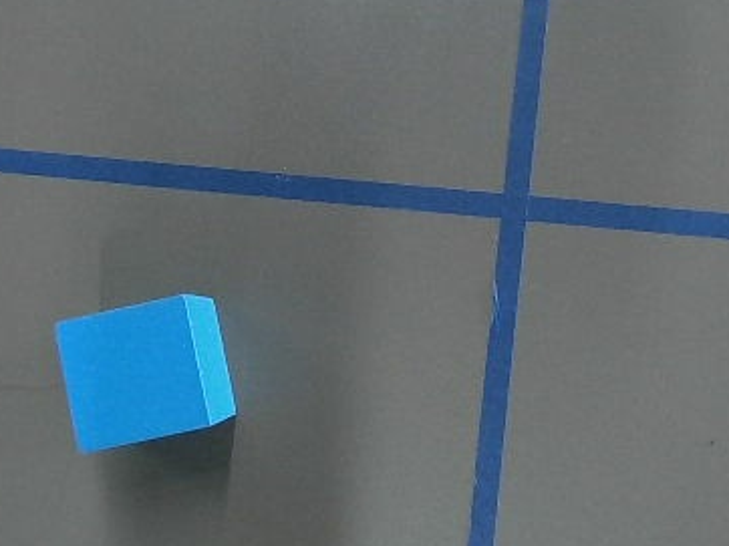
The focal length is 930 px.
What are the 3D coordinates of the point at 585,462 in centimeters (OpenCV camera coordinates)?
(8.7, 7.5, 37.3)

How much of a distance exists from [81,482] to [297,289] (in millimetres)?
121

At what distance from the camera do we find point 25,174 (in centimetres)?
38.6

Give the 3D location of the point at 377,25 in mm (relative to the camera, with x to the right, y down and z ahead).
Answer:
(5, -102, 380)

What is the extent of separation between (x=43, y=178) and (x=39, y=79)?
0.138 feet

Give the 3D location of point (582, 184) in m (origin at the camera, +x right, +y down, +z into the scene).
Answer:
(0.087, -0.036, 0.376)

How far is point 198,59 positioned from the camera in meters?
0.383

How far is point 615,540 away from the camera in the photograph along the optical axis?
37.2cm

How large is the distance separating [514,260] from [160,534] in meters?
0.183

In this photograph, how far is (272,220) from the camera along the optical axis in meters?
0.381

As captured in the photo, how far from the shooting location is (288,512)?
0.379m

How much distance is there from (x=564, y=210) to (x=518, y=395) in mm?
76

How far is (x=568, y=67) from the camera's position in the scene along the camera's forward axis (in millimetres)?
377

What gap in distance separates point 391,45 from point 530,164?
0.074m

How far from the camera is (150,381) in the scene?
12.99 inches

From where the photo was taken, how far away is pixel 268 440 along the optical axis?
38.0 cm

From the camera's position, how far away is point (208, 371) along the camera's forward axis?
1.118 feet

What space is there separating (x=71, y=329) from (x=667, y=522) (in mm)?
241
